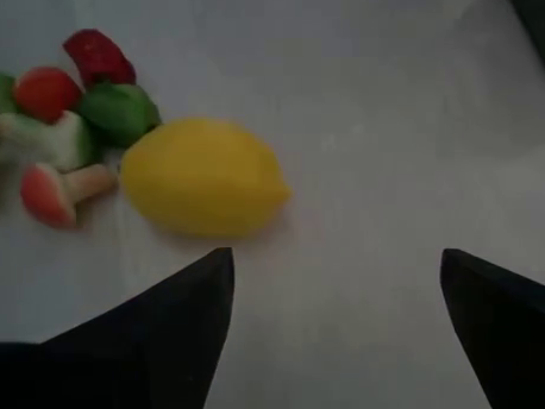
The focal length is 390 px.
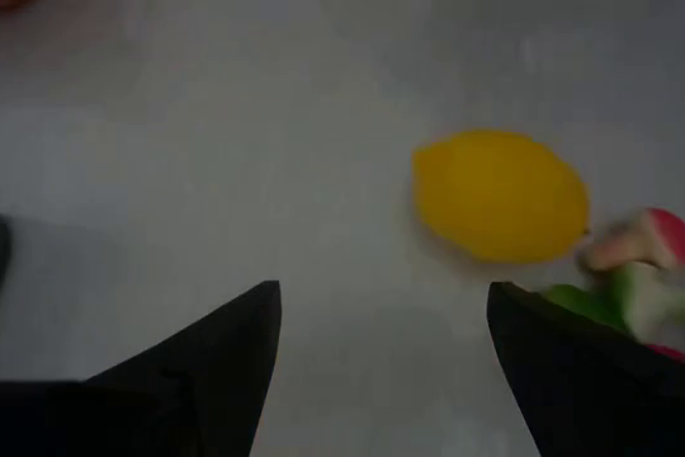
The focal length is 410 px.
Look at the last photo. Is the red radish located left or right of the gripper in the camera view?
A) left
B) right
B

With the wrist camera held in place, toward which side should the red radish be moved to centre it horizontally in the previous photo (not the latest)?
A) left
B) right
B

